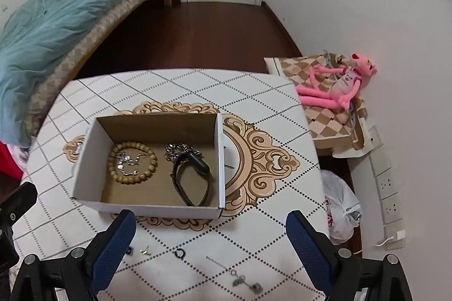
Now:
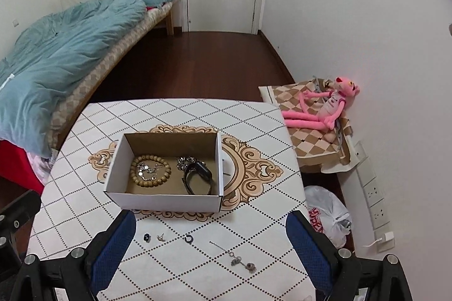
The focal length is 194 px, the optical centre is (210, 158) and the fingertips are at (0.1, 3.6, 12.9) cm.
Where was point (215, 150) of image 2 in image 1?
[214, 134]
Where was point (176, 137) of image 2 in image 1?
[163, 119]
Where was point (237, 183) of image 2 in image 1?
[242, 178]
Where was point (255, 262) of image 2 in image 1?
[262, 282]
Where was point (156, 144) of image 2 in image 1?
[138, 128]
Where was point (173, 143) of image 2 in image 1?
[159, 127]
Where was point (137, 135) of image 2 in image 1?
[114, 119]
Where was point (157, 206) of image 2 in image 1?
[139, 211]
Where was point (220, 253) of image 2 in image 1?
[219, 271]
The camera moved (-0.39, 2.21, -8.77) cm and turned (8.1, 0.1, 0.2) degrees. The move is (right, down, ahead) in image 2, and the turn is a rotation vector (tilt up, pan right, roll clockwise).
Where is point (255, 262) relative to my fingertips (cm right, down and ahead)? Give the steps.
Match in image 1: (262, 282)
Lens distortion: too large to triangulate
Depth ≈ 27.2 cm
Right of the camera ≈ 7.2 cm
Down from the camera ≈ 16.7 cm
From the fingertips = (right, down, depth) - fingertips = (7.2, 16.7, 27.2) - (0.1, 3.6, 12.9) = (7.1, 13.1, 14.3) cm
Is that point where the fingertips would close? no
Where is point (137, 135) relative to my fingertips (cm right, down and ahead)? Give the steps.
Match in image 1: (114, 119)
Lens distortion: too large to triangulate
Depth ≈ 33.7 cm
Right of the camera ≈ -13.3 cm
Down from the camera ≈ -4.1 cm
From the fingertips = (right, down, depth) - fingertips = (-13.3, -4.1, 33.7) - (0.1, 3.6, 12.9) = (-13.4, -7.7, 20.8) cm
Is that point where the fingertips would close? no
